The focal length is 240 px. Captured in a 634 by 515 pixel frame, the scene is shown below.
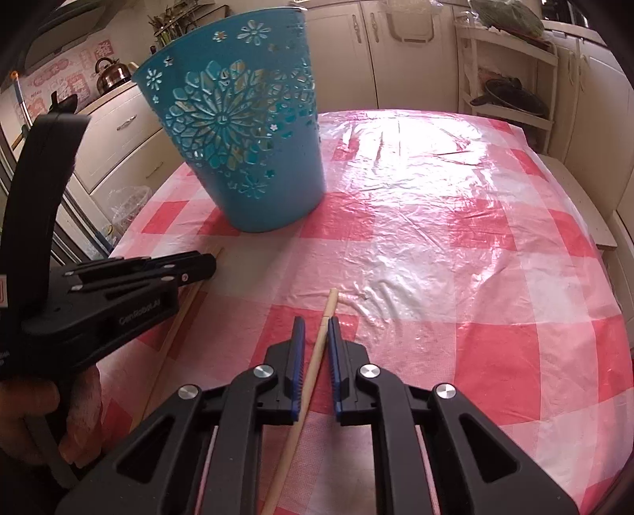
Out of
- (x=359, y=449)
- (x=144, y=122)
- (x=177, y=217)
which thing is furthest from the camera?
(x=144, y=122)

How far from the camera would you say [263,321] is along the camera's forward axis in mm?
144

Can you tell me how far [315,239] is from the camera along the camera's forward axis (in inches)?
6.99

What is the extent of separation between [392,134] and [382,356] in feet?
0.853

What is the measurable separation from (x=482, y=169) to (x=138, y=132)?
1435mm

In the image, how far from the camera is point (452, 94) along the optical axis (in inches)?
28.51

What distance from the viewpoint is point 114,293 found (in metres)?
0.083

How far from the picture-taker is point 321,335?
12.9 centimetres

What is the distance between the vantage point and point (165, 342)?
0.479 feet

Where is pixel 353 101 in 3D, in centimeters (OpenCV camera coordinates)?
(16.7, -74.6, 92.0)

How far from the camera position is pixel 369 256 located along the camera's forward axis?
6.20 inches

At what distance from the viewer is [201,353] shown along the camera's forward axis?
0.137 metres

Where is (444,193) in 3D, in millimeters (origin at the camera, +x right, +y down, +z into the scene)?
(108, -61, 179)

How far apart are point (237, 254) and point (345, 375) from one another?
14.0 cm

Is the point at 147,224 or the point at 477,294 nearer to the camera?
the point at 477,294

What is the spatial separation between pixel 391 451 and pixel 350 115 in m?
0.392

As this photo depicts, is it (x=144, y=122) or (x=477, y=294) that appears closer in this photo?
(x=477, y=294)
